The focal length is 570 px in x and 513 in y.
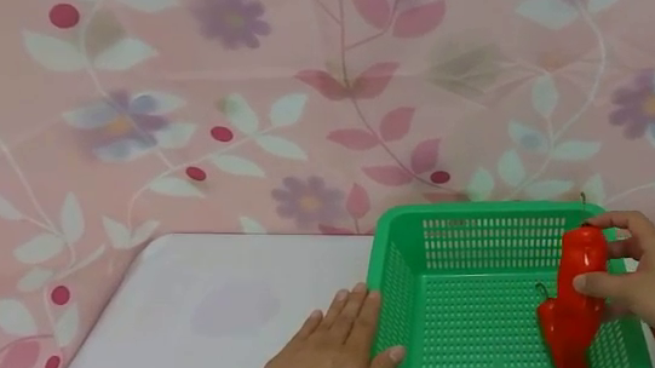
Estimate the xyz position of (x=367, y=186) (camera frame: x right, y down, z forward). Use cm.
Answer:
(5.0, 0.3, 72.0)

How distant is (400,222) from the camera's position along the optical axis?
2.156ft

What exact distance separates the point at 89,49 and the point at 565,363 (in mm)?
571

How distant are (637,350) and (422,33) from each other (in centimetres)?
39.0

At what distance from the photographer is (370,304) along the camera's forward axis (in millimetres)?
547

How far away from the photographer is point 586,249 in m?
0.46

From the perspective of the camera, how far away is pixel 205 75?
65.9 centimetres

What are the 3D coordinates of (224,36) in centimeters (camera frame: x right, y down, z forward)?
(-9.6, -16.1, 61.8)

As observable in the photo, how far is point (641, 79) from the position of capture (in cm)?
52.9

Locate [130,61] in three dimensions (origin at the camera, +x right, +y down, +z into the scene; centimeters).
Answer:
(-18.8, -13.5, 65.0)

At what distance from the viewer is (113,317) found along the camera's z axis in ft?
2.44

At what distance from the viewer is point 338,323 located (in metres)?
0.54

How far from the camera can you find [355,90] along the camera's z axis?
0.63m

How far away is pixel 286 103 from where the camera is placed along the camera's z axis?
667 mm
